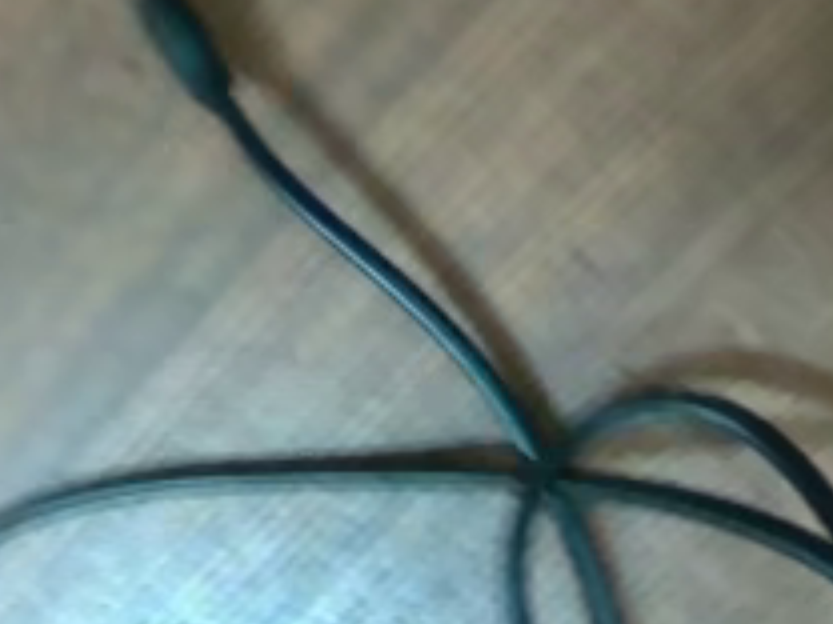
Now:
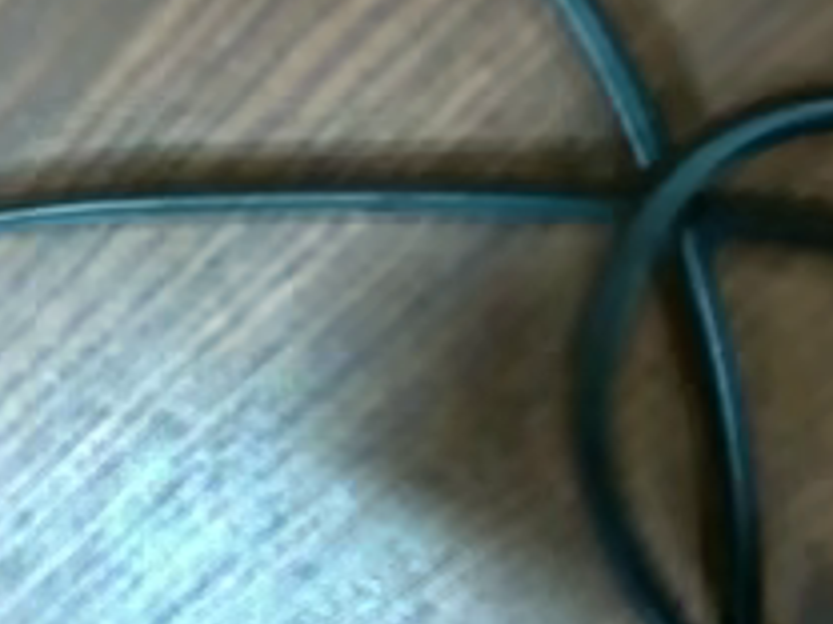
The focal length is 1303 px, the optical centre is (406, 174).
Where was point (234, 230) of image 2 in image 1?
[225, 500]
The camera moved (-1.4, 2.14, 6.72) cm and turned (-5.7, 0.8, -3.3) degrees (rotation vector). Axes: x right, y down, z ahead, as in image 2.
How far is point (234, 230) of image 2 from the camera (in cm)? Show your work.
In image 1: (225, 500)
Lens distortion: small
Corrected for the turn = (225, 500) rotated by (5.7, -0.8, 3.3) degrees = (196, 355)
Parallax in y = 355 − 230 = 125 px
Pixels from centre = 355 − 174 = 181 px
Depth = (focal length × move down − pixels from centre × move ahead) / parallax = (1303 × 2.14 − 181 × 6.72) / 125 = (2788.42 − 1216.32) / 125 = 1572.1 / 125 = 12.6 cm
